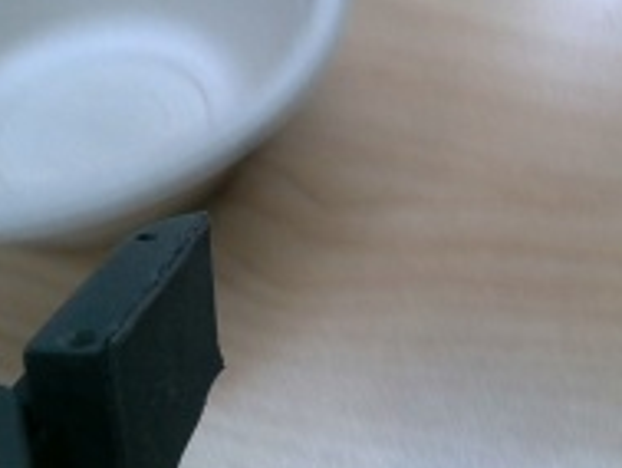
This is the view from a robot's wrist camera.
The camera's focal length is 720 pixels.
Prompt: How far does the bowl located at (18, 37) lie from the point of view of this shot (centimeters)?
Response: approx. 21.6 cm

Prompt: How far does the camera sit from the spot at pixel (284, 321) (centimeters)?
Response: approx. 16.2 cm

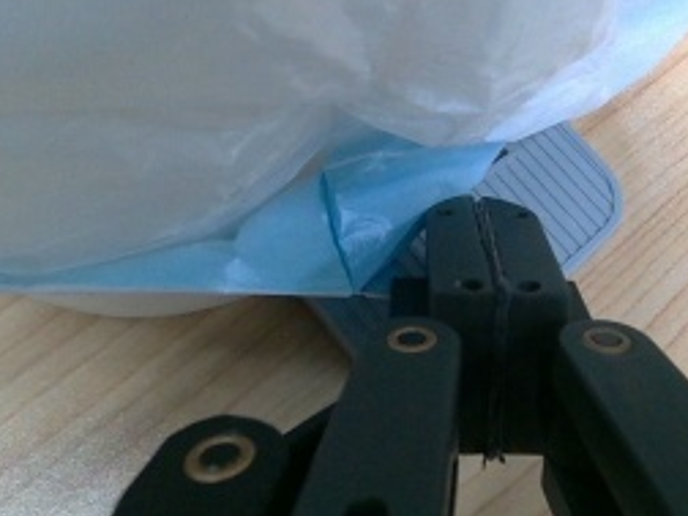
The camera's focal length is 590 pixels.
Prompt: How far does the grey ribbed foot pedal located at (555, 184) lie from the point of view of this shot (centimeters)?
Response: approx. 12.4 cm

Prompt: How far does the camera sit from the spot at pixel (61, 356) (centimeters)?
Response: approx. 12.3 cm

